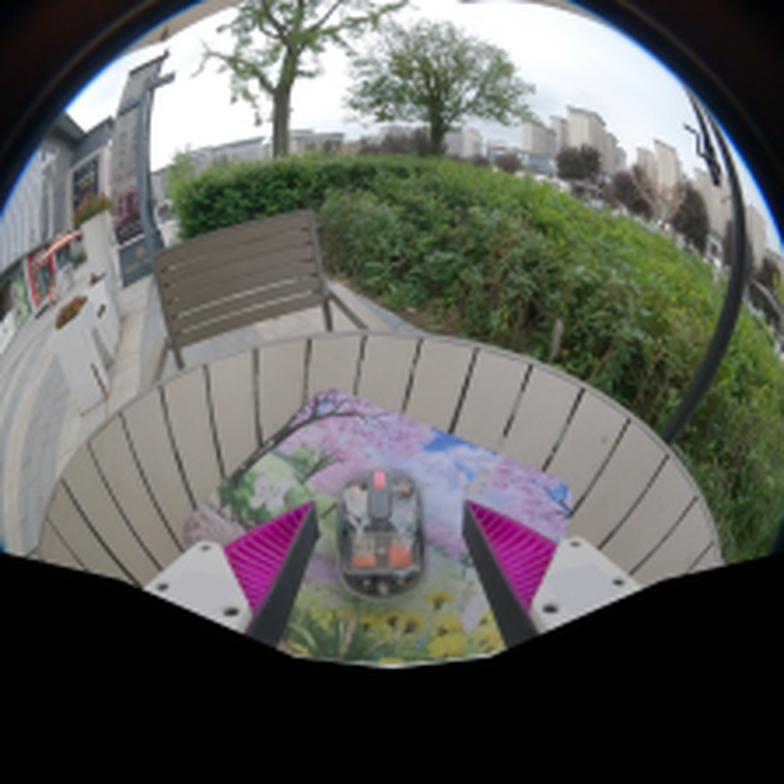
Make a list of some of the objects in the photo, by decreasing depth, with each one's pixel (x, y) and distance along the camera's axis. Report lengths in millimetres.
1. brown slatted chair: [232, 278]; 720 mm
2. floral mouse pad: [337, 435]; 275 mm

